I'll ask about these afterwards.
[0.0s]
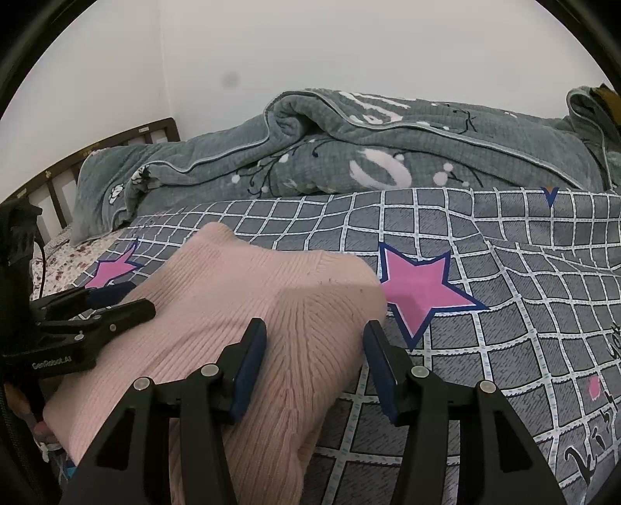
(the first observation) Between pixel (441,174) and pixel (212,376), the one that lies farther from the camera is pixel (441,174).
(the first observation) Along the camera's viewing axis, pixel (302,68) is 593 millimetres out.
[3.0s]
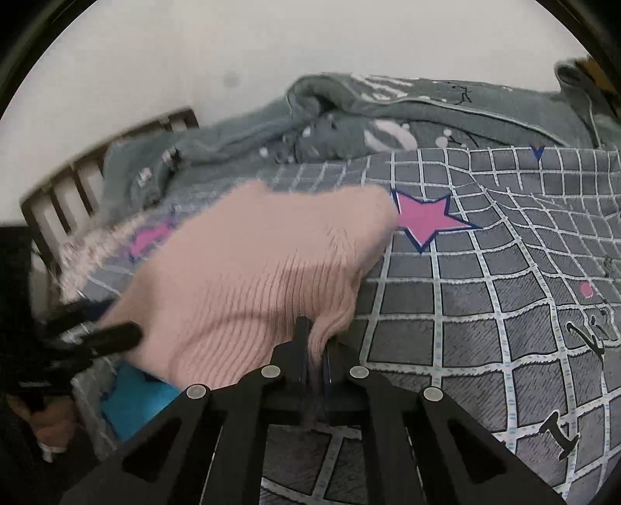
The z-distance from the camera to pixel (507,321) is 111 millimetres.
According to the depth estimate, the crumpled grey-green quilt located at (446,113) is 306 millimetres from the camera.
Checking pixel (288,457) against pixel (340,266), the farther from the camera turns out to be pixel (340,266).
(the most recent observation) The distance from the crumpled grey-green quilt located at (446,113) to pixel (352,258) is 367 millimetres.
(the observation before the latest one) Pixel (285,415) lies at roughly 87 millimetres from the camera.
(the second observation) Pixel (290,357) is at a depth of 85 millimetres.
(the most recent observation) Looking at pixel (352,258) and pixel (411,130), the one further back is pixel (411,130).
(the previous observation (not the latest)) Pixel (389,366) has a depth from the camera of 81 millimetres.
